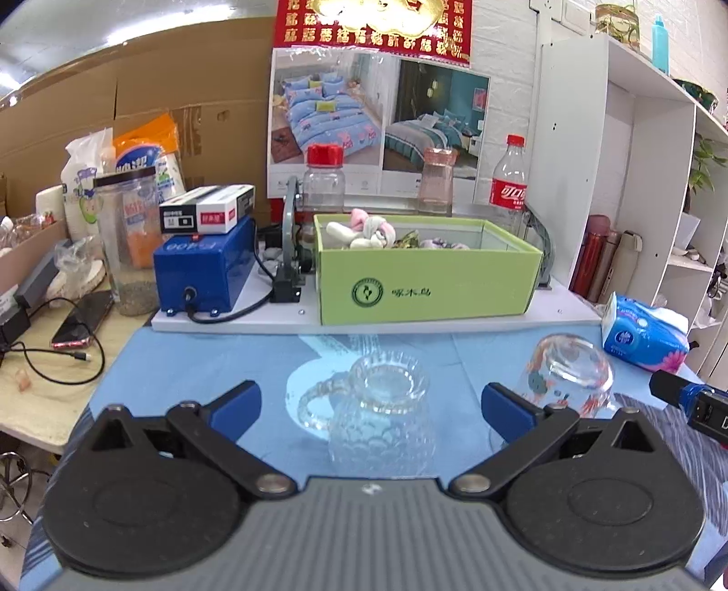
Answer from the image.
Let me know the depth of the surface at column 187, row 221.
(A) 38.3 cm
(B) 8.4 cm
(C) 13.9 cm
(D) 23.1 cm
(A) 38.3 cm
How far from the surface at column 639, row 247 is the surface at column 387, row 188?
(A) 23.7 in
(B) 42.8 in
(A) 23.7 in
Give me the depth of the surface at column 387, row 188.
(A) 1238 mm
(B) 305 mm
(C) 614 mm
(C) 614 mm
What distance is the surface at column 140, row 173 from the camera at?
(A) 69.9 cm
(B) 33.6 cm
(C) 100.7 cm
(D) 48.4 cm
(B) 33.6 cm
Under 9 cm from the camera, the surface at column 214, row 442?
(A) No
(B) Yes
(B) Yes
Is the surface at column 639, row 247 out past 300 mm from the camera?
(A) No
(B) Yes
(B) Yes
